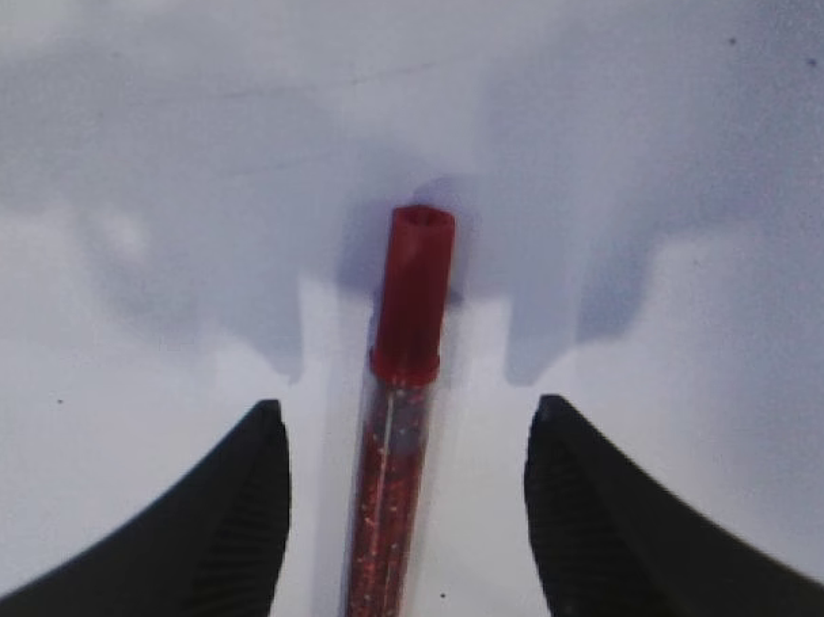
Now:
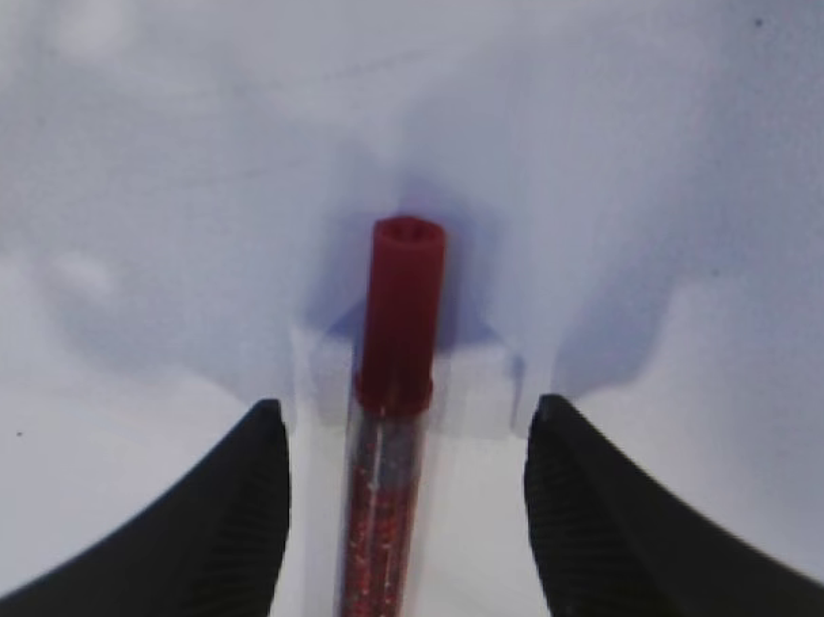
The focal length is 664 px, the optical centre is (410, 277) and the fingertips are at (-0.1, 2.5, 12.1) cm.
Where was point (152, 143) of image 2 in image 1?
[191, 133]
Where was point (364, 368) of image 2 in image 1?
[378, 342]
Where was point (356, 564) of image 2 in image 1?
[366, 527]
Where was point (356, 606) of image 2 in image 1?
[365, 567]
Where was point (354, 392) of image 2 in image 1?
[369, 363]
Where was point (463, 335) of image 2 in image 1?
[471, 294]
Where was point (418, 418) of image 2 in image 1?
[427, 388]
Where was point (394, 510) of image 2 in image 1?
[402, 474]
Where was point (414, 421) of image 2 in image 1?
[423, 390]
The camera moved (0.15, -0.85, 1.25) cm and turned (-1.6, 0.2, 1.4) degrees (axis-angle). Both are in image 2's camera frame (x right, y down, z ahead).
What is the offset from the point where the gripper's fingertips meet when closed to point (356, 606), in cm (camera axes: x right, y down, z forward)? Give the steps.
In image 1: (365, 567)
Lens distortion: small
Without the rotation = (365, 567) rotated by (1.6, -0.2, -1.4) degrees = (370, 546)
Disparity in y = 546 - 606 = -60 px
Pixels from centre = 546 - 277 = 269 px
Depth = (focal length * move down - pixels from centre * move ahead) / disparity = (664 * (-0.85) - 269 * 1.25) / (-60) = (-564.4 - 336.25) / (-60) = -900.65 / (-60) = 15.0 cm
Right of the camera = (x - centre x) * depth / focal length = (356 - 410) * 15.0 / 664 = -1.2 cm
Down from the camera = (y - centre y) * depth / focal length = (606 - 277) * 15.0 / 664 = 7.4 cm
From the fingertips = (right, down, depth) - fingertips = (-1.2, 7.4, 15.0) - (-0.1, 2.5, 12.1) = (-1.1, 4.9, 2.9) cm
Would the fingertips close on that exact spot? no
